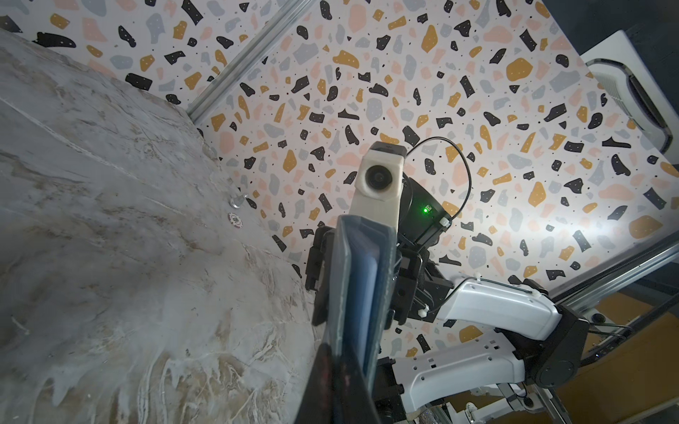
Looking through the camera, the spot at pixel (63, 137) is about 316 mm away.
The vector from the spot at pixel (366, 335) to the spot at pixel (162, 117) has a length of 660 mm.
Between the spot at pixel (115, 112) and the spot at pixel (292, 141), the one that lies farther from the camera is the spot at pixel (292, 141).
